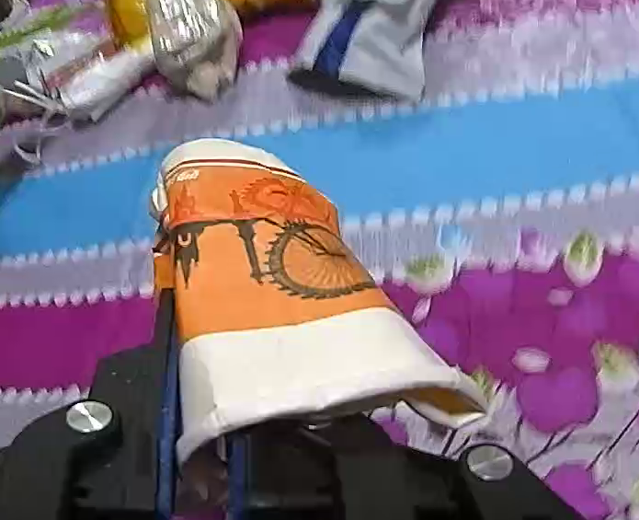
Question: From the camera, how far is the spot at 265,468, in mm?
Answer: 79 millimeters.

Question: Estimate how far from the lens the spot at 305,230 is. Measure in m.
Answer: 0.117 meters.

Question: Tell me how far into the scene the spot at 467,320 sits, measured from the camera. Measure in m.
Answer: 0.181 meters.

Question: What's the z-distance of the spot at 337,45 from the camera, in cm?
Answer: 24.8 centimeters.

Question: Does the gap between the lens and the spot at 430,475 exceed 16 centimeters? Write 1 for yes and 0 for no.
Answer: 0

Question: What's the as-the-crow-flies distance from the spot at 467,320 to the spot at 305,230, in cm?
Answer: 8.7 centimeters.

